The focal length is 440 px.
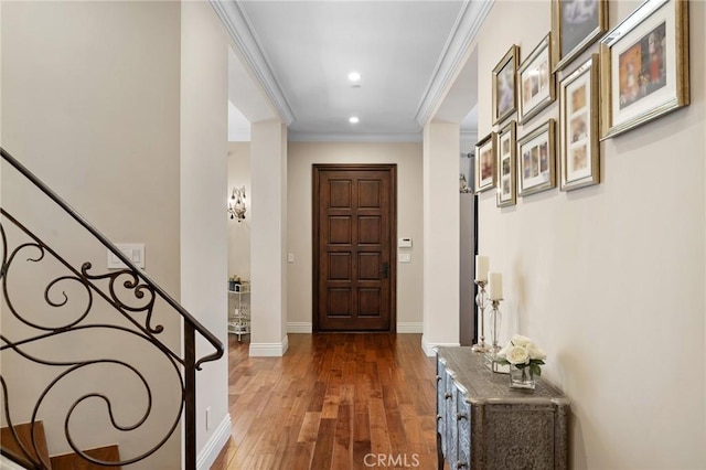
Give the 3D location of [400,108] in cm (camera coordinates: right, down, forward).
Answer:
(54, -142, 500)

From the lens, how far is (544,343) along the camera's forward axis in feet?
6.28

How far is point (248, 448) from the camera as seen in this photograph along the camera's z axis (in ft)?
8.95

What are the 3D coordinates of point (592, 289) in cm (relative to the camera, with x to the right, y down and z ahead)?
(82, 19, 151)

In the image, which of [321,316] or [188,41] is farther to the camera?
[321,316]

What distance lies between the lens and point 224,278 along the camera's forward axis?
2867mm

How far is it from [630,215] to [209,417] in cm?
230

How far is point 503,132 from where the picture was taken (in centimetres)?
242

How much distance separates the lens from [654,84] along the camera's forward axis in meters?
1.16

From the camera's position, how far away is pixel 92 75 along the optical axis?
2131 millimetres

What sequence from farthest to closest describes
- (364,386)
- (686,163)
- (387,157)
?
1. (387,157)
2. (364,386)
3. (686,163)

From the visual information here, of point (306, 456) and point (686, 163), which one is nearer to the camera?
point (686, 163)

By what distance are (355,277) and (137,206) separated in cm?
437

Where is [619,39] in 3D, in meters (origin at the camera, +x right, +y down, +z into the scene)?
(0.79, -0.58, 1.31)

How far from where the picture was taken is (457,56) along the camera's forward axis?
11.2 feet

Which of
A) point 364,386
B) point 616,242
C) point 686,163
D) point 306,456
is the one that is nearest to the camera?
point 686,163

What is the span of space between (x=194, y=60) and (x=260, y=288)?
10.2 feet

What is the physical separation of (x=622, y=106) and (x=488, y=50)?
64.1 inches

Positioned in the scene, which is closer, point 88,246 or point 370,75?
point 88,246

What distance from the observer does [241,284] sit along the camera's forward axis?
6133 mm

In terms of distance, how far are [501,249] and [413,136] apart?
3991 millimetres

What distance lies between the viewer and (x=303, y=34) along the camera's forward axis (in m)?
3.20

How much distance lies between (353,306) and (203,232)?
406cm
